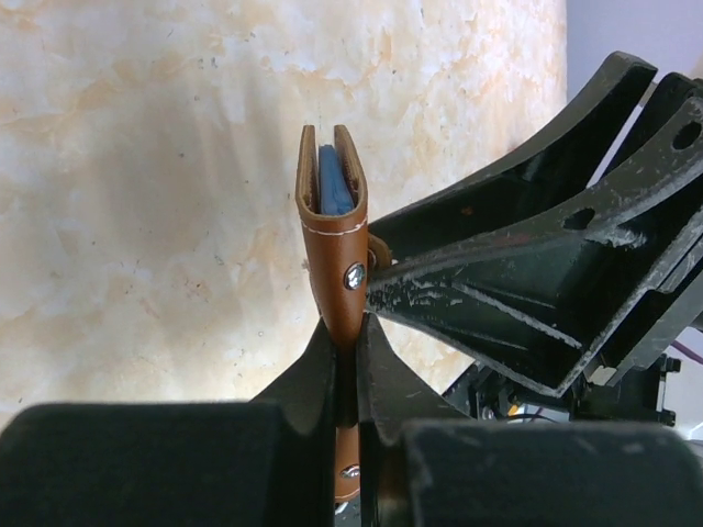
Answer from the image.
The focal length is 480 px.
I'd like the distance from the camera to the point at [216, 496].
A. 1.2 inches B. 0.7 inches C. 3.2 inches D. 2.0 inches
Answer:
A
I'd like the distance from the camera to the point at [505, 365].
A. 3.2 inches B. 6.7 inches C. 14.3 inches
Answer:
B
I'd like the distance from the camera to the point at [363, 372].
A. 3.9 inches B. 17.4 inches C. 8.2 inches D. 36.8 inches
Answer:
A
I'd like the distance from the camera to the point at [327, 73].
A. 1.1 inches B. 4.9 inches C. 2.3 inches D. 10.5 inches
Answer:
D
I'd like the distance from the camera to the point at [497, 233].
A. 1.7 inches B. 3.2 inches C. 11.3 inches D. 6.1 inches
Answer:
D
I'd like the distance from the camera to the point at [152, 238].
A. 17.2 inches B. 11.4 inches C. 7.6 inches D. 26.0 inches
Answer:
C
